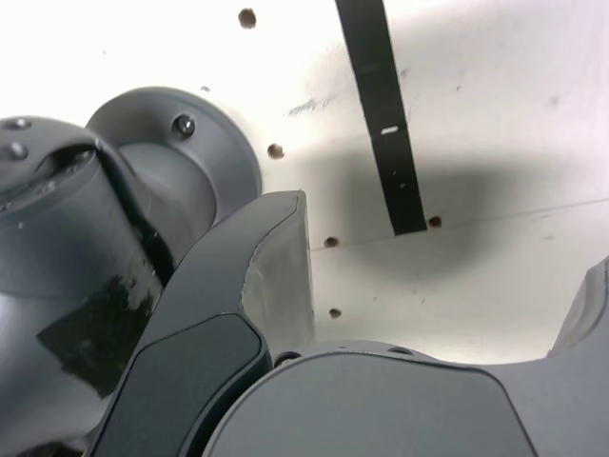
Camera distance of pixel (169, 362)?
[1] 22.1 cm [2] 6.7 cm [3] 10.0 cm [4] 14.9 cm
2
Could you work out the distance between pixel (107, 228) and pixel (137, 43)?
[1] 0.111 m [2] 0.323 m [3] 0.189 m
1
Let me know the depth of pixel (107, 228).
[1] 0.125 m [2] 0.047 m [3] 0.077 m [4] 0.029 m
1
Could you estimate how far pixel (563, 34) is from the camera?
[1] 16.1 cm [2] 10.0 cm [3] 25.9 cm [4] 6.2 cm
1
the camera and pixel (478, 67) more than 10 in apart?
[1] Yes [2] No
2
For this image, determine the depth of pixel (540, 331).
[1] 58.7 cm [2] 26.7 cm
2
